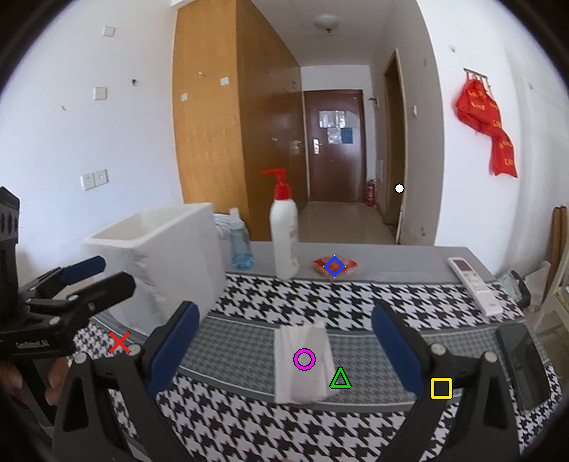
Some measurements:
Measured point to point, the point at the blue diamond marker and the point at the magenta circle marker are 20.4 centimetres apart.
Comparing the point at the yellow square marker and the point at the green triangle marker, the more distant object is the point at the green triangle marker.
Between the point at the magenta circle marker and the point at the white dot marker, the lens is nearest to the point at the magenta circle marker.
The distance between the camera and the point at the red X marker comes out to 24.9 centimetres.
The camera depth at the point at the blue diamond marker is 39.5 centimetres.
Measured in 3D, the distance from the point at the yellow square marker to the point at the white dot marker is 283.9 centimetres.
